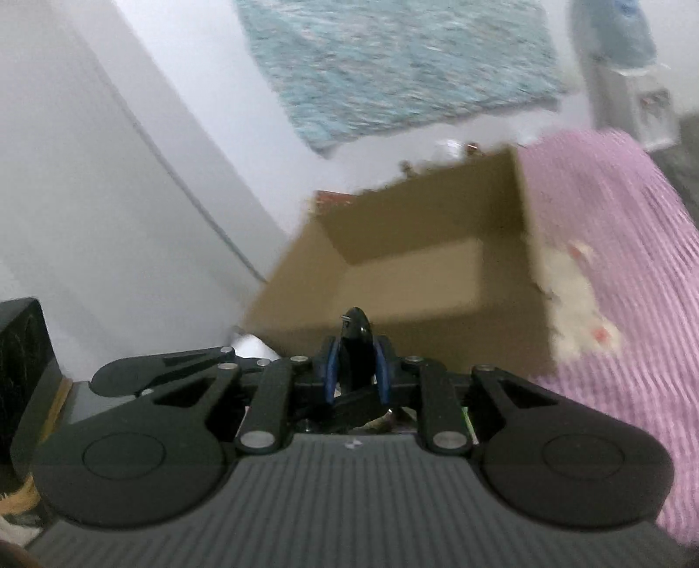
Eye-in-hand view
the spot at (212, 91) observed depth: 107 centimeters
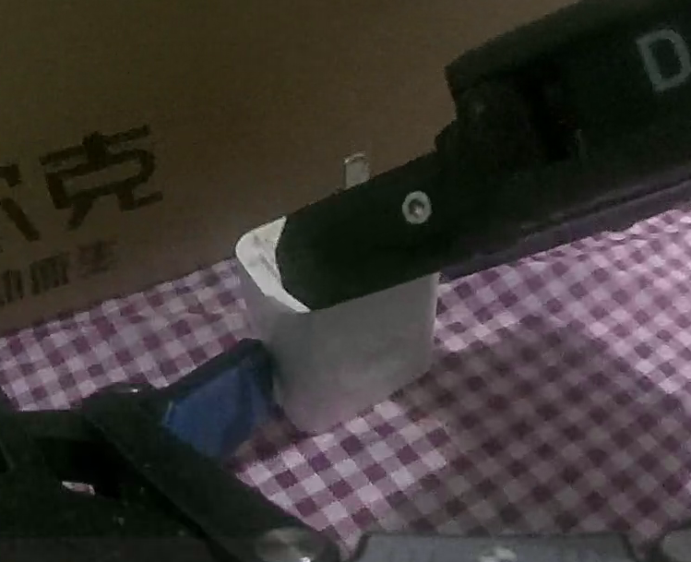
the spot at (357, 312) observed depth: 15 centimeters
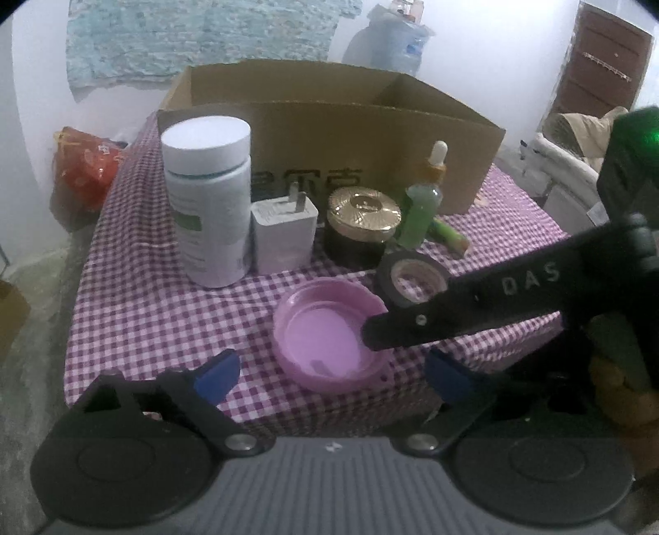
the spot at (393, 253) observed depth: 27 centimeters
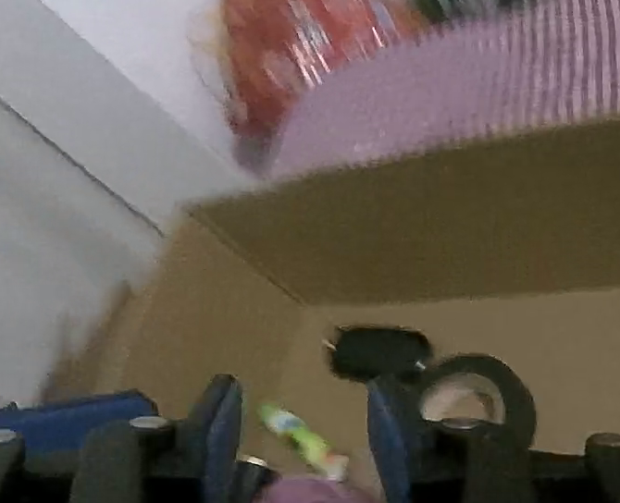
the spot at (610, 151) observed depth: 25 centimeters
